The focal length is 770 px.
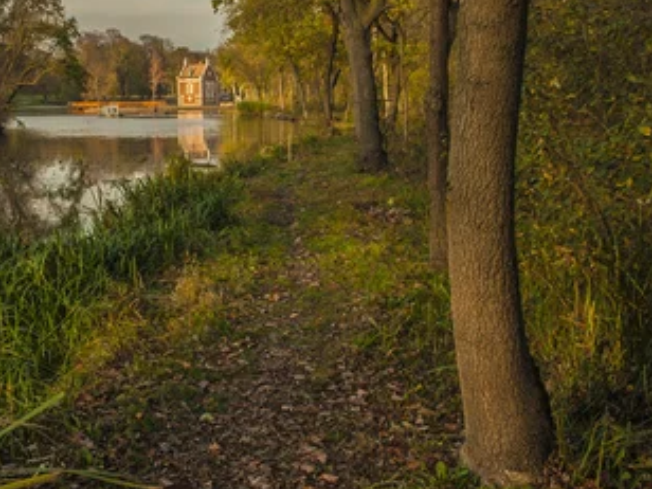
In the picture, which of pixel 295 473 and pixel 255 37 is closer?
pixel 295 473

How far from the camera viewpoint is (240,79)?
72.8m

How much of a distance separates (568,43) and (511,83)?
242cm

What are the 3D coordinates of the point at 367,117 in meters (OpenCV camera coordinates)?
(0.86, -2.74, 16.58)

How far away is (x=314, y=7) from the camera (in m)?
23.5

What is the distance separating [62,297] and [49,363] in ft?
3.85

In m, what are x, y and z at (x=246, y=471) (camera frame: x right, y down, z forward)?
(-0.50, 1.38, 4.83)

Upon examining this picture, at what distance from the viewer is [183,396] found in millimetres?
5846

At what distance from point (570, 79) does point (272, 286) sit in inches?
163

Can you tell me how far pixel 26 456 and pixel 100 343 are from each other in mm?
2109

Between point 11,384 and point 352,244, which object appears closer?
point 11,384

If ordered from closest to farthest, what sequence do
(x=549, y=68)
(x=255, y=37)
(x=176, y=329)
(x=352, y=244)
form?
(x=549, y=68), (x=176, y=329), (x=352, y=244), (x=255, y=37)

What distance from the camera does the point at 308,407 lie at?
18.5 ft

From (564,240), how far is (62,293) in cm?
503

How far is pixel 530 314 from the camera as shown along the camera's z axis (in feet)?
18.8

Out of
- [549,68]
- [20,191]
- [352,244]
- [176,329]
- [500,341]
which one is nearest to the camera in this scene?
[500,341]

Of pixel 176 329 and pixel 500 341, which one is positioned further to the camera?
pixel 176 329

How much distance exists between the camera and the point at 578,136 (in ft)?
17.8

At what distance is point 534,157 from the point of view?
556 centimetres

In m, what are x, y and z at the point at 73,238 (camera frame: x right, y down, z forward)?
(-3.33, -0.07, 9.81)

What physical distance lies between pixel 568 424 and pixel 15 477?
10.5 ft

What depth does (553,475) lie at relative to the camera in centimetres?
426

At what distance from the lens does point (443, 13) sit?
746cm
